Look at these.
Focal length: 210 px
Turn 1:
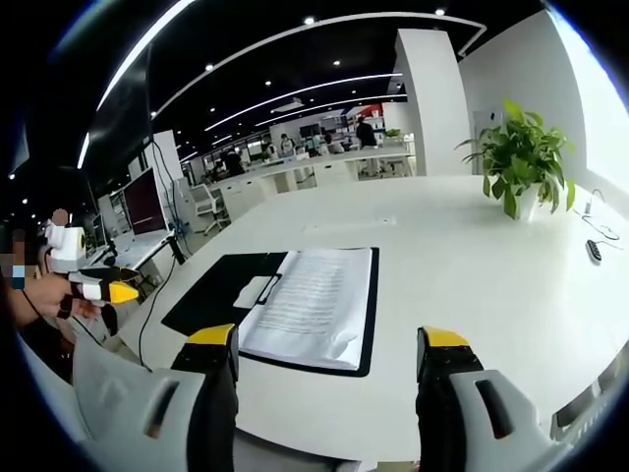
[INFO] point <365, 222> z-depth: 63 cm
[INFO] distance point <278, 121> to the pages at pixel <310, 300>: 629 cm
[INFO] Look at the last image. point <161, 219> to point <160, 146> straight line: 437 cm
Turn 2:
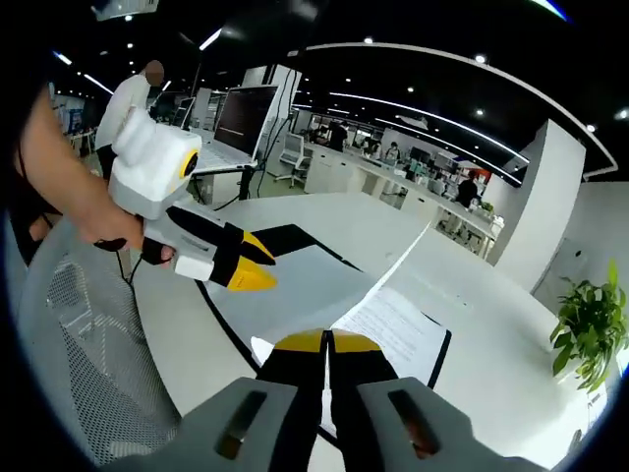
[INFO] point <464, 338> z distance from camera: 33 cm
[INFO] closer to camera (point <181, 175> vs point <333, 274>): point <181, 175>
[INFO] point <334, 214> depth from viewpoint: 75 cm
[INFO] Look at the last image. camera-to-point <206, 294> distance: 29 cm
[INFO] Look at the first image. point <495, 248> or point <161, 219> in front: point <495, 248>
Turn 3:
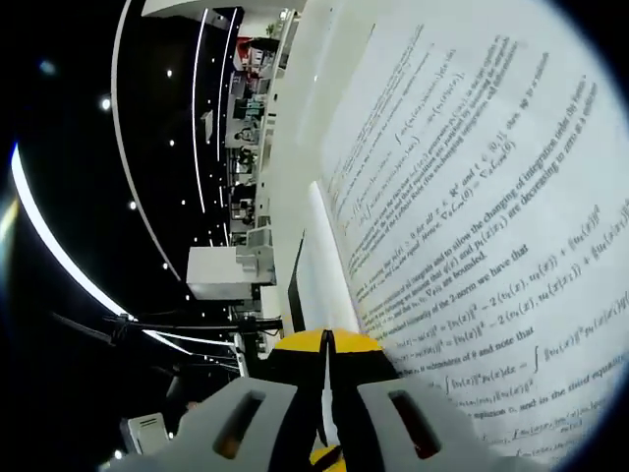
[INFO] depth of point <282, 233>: 47 cm
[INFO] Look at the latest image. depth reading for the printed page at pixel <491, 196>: 4 cm
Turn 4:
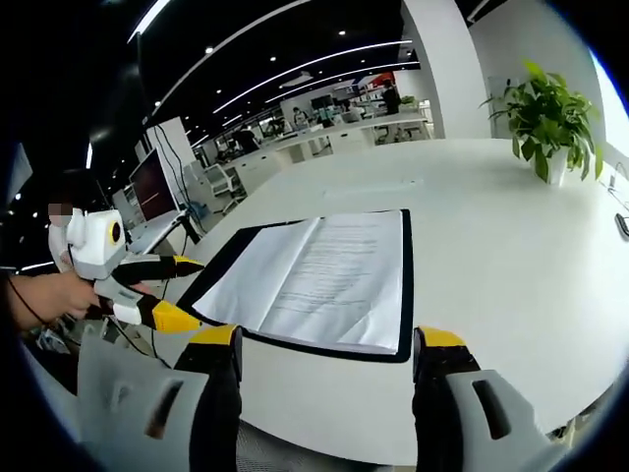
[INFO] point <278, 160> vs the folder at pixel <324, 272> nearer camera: the folder at pixel <324, 272>
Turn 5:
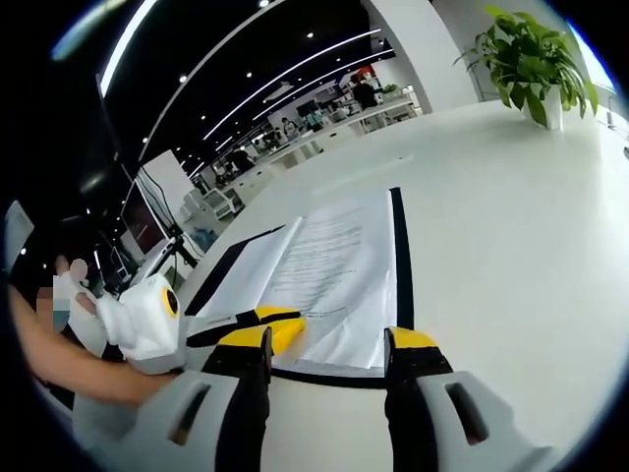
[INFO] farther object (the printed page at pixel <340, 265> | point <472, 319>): the printed page at pixel <340, 265>
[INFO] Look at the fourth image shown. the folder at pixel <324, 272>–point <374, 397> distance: 20 cm
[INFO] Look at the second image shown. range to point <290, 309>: 31 cm
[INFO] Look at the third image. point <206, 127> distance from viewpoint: 462 cm
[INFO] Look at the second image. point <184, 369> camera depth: 17 cm
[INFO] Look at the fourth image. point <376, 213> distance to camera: 44 cm
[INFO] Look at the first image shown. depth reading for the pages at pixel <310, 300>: 36 cm
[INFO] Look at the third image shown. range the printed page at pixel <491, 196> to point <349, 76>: 15 cm
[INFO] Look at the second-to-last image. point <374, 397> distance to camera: 16 cm
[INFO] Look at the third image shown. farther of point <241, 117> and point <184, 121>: point <241, 117>
